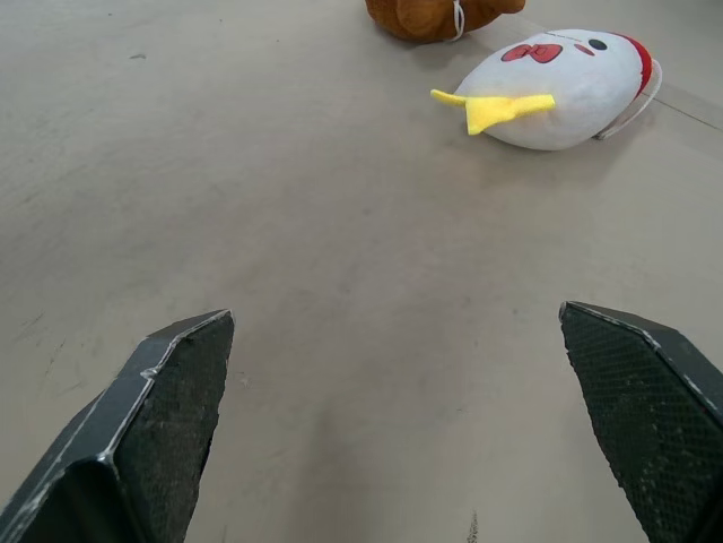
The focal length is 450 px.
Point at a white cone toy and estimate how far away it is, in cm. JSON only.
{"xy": [555, 88], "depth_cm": 19.4}
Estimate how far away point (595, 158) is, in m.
0.231
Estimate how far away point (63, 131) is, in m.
0.207
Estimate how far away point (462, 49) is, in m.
0.281
